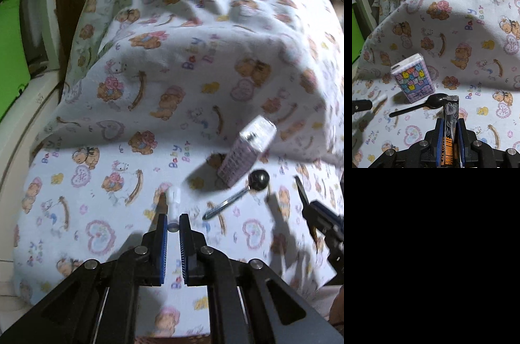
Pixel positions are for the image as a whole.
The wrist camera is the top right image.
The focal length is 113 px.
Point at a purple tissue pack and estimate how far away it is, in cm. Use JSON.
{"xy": [413, 79], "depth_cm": 16.6}
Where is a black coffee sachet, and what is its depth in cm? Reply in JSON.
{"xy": [450, 130], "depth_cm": 10.8}
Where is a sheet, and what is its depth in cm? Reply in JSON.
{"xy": [505, 42], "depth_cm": 12.7}
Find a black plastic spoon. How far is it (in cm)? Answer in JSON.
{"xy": [420, 107], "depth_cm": 19.0}
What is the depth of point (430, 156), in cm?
6.4
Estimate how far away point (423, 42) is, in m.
0.162
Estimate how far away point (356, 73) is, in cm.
25.4
